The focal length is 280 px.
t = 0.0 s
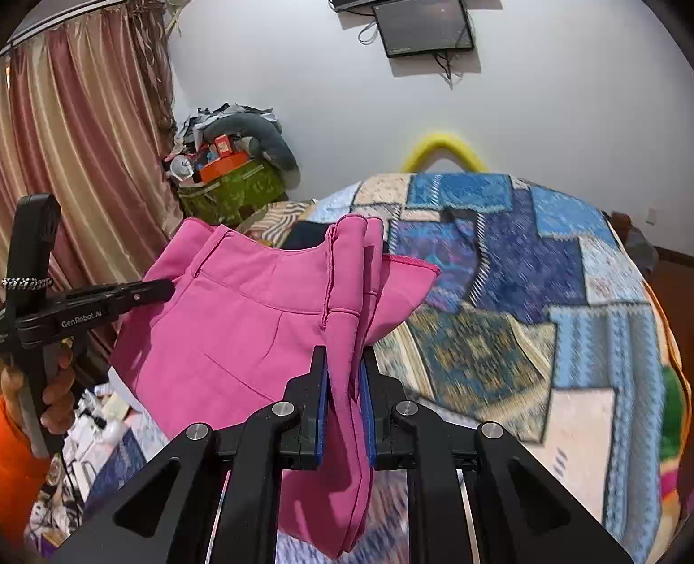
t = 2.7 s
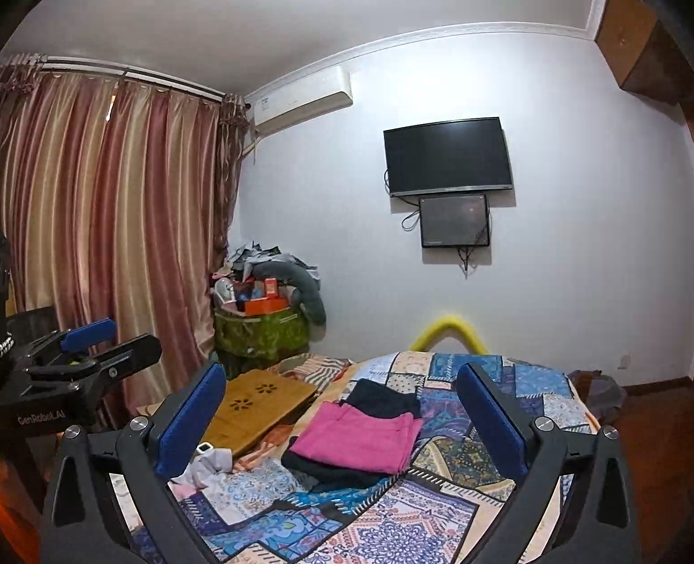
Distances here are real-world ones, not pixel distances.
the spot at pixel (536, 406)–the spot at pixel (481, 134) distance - 1405 mm.
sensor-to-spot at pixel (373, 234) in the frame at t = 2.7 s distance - 1752 mm.
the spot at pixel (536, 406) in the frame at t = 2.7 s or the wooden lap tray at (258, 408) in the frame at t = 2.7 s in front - The spot at pixel (536, 406) in the frame at t = 2.7 s.
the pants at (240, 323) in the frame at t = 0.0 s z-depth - 161 mm.
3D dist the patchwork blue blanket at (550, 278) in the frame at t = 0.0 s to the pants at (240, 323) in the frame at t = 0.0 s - 459 mm.
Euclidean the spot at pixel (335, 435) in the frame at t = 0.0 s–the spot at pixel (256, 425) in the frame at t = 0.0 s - 40 mm.
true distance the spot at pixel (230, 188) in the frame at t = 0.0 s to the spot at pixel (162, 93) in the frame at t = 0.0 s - 1096 mm.
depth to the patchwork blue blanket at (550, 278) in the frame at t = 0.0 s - 372 mm.
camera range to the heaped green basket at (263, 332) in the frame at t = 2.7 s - 1648 mm.
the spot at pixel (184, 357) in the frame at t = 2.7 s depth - 1558 mm.
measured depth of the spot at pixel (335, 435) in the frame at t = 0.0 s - 95 mm.
